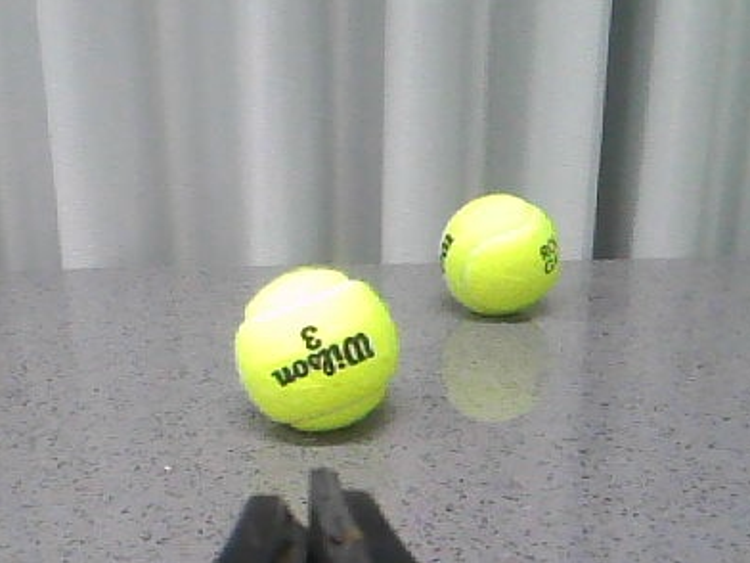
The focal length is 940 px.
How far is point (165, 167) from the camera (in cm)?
65.9
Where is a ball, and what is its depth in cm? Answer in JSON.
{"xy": [316, 343], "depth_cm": 35.8}
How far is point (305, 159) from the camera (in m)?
0.637
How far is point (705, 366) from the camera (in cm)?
45.1
